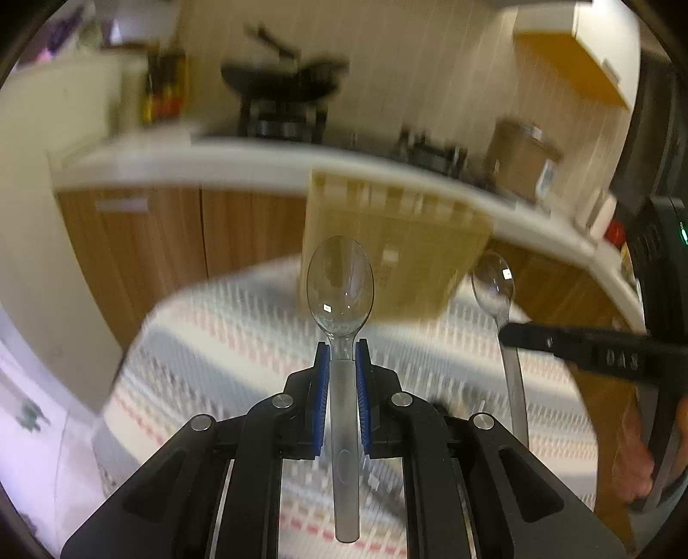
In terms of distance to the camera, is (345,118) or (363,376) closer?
(363,376)

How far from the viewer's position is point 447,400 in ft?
0.762

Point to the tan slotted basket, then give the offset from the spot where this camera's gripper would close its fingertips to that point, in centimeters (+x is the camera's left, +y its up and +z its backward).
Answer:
(396, 241), offset (-4.5, 7.2, -9.1)

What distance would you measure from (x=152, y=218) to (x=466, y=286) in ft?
1.848

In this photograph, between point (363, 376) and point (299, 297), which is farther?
point (299, 297)

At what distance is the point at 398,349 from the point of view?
0.272m

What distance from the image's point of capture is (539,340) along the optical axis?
0.125 m

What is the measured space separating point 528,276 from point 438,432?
28.05 inches

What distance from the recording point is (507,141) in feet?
2.120

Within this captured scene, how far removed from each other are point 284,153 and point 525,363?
0.458 m

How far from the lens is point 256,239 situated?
1.476 ft

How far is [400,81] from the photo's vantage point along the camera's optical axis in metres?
0.721

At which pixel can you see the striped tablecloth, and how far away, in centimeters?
(224, 327), 24.8 centimeters

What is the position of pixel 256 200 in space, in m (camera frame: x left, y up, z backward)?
(0.142, 0.138, -0.400)

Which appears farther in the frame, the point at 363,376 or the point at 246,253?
the point at 246,253

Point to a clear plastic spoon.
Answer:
(341,288)

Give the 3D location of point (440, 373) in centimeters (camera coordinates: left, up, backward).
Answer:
(-10.3, -9.4, -25.7)

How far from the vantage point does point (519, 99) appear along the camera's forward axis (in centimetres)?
73.4

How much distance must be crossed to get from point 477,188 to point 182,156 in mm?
585

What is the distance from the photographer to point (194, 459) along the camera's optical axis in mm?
52
